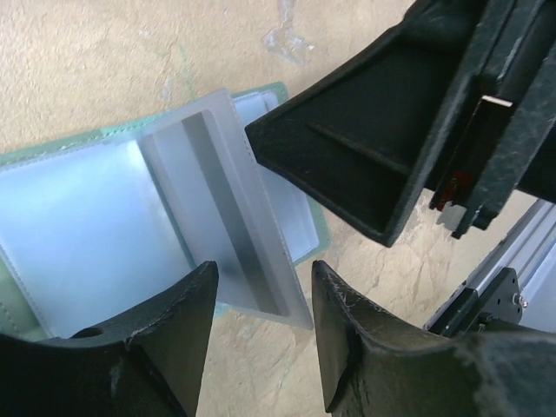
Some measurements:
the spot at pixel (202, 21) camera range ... 0.17 m
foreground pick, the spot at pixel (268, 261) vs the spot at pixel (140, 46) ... The spot at pixel (268, 261)
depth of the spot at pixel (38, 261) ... 0.12 m
